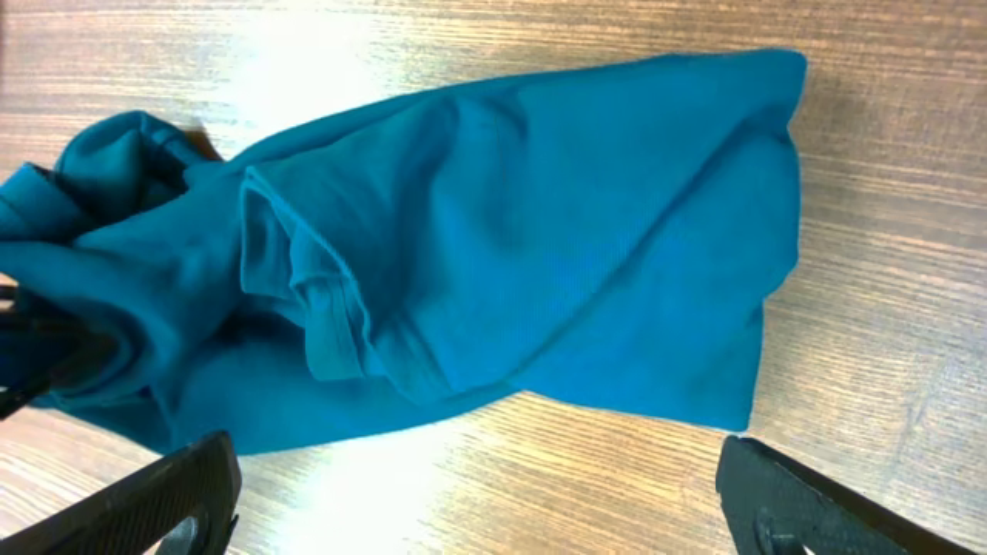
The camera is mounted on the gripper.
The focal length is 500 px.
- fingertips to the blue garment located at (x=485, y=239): 12 cm
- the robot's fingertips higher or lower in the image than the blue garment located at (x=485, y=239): lower
